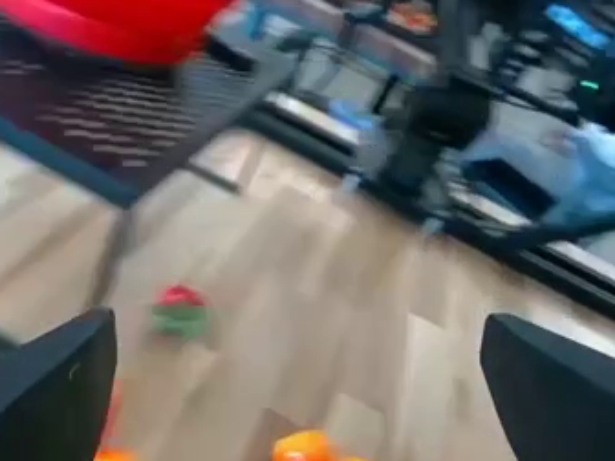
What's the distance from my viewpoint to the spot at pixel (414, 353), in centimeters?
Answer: 50.2 centimeters
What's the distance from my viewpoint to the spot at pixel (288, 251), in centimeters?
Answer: 54.5 centimeters
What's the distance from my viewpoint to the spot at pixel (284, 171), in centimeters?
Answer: 68.4 centimeters
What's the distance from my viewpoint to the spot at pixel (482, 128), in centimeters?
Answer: 66.9 centimeters
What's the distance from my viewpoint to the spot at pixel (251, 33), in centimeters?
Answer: 174.8 centimeters
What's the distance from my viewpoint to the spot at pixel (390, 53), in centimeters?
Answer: 167.8 centimeters
